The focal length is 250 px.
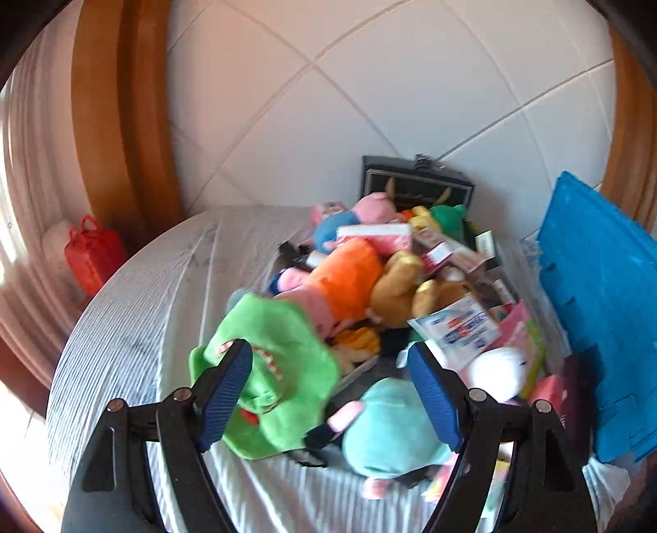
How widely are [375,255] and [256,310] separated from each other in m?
0.19

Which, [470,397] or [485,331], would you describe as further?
[485,331]

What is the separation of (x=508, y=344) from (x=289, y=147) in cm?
66.1

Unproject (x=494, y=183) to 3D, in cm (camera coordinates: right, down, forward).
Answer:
(49.6, -28.0, 59.4)

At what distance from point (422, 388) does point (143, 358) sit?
16.09 inches

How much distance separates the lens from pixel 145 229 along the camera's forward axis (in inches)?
26.23

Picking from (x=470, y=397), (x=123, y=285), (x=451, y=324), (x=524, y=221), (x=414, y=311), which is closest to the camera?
(x=470, y=397)

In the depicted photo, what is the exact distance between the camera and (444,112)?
0.50 metres

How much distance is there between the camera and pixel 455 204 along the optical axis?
21.17 inches

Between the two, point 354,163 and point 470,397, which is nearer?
point 470,397

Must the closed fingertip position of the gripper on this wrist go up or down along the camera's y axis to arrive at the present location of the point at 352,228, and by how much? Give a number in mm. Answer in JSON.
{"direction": "up", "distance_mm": 109}

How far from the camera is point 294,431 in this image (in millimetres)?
243

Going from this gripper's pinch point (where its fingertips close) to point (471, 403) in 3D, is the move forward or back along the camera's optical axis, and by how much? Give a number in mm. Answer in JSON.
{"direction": "back", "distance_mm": 65}

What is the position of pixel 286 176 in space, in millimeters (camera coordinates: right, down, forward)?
(-117, -287, 672)

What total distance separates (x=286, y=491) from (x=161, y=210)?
78.7 centimetres

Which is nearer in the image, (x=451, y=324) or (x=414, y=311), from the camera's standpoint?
(x=451, y=324)

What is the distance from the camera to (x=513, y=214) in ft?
2.09

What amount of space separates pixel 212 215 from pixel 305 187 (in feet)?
0.95

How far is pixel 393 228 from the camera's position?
360 millimetres

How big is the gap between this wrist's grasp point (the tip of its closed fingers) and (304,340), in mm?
135

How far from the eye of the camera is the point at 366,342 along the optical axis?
321 millimetres

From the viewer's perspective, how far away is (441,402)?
0.07 m

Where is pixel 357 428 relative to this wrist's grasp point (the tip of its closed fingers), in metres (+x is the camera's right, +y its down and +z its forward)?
(0.027, 0.100, 0.065)

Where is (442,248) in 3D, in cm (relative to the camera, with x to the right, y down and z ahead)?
(14.6, -3.6, 29.6)

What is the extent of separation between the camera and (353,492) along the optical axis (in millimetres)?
203

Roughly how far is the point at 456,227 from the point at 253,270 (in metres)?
0.45

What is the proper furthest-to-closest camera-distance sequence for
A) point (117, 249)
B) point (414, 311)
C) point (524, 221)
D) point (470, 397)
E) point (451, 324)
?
point (524, 221) → point (117, 249) → point (414, 311) → point (451, 324) → point (470, 397)
